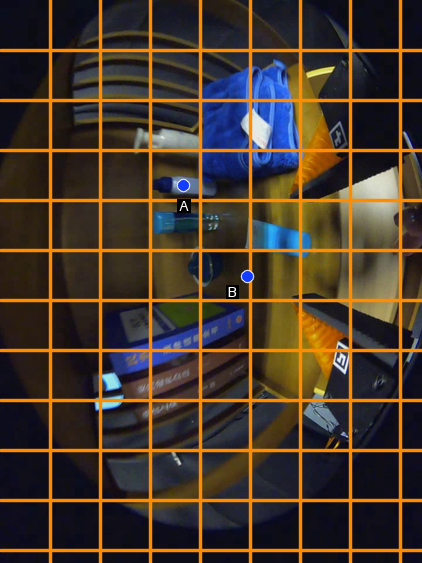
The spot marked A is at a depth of 297mm.
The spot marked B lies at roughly 318mm from the camera.
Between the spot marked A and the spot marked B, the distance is 200mm.
